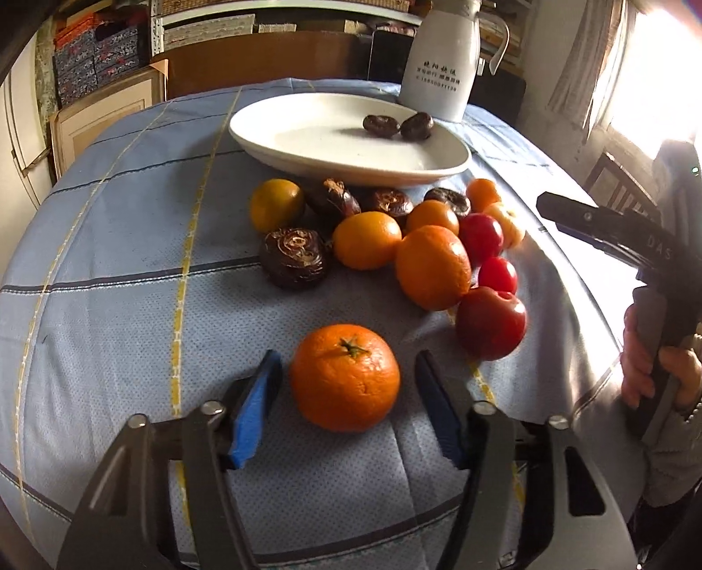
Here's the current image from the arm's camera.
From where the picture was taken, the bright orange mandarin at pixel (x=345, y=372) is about 9.3 centimetres away.
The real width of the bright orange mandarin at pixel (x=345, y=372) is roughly 4.3 centimetres.
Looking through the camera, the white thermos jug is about 39.2 centimetres away.
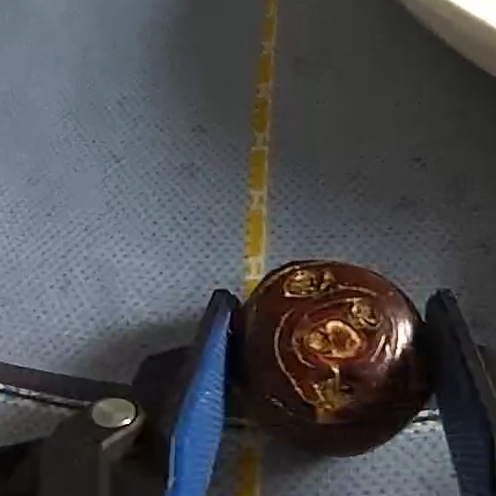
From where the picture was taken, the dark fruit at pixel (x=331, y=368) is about 9.8 centimetres away.
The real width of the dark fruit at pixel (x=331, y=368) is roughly 3.6 centimetres.
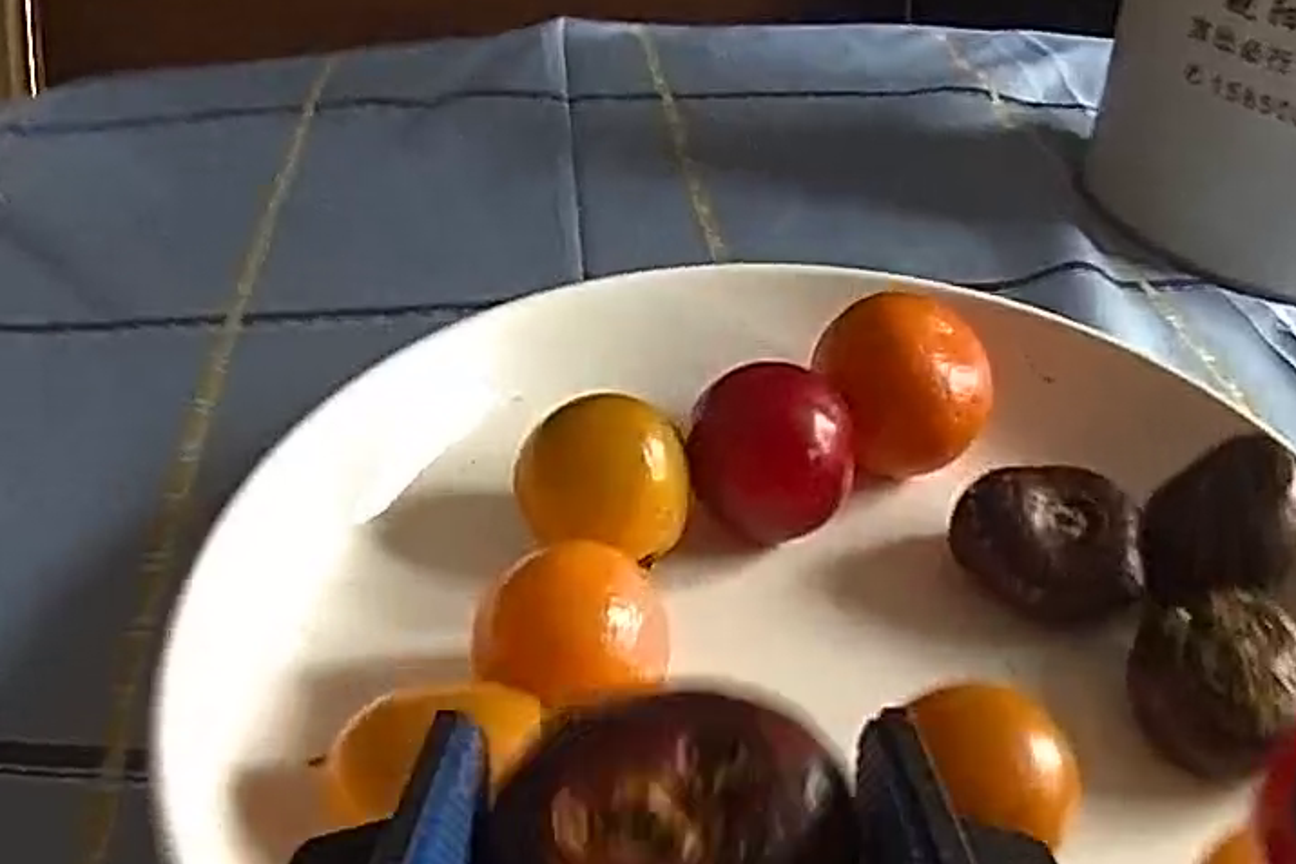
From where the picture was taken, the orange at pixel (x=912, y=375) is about 24.9 centimetres away.
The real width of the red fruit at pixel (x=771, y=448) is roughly 3.5 centimetres.
